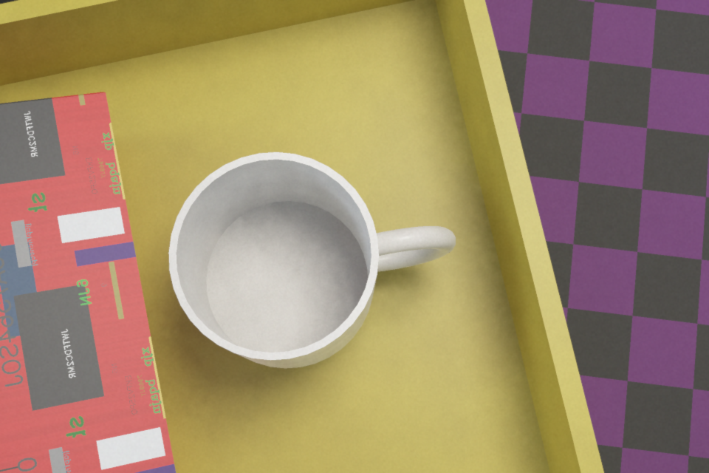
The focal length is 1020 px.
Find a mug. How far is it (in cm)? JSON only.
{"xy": [285, 258], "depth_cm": 50.4}
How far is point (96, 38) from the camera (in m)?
0.489
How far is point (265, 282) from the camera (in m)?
0.502
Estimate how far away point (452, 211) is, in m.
0.512
